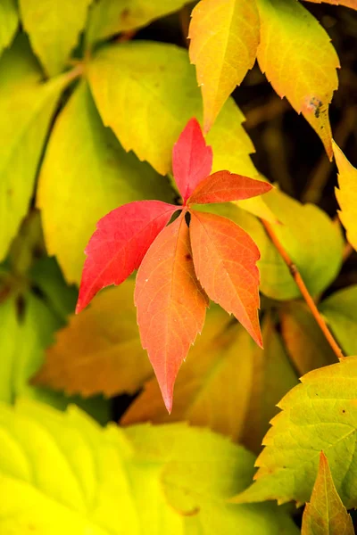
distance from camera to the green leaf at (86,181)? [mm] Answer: Around 278 mm
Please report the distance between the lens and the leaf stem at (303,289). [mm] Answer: Around 257 mm
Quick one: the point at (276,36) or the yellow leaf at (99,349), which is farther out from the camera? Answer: The yellow leaf at (99,349)
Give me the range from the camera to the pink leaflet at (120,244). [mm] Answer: Around 222 mm
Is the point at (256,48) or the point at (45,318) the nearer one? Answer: The point at (256,48)
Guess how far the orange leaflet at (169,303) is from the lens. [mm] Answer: Around 218 mm
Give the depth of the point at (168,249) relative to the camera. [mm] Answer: Around 222 mm
